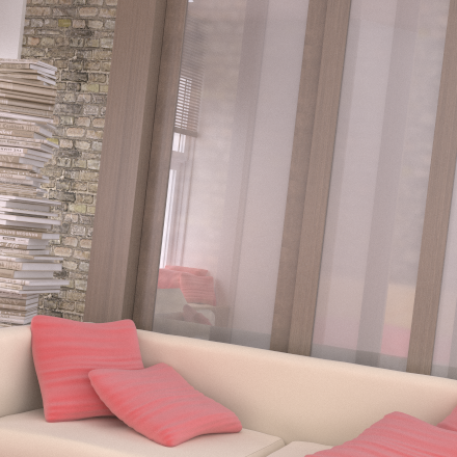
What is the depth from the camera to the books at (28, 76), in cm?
531.3
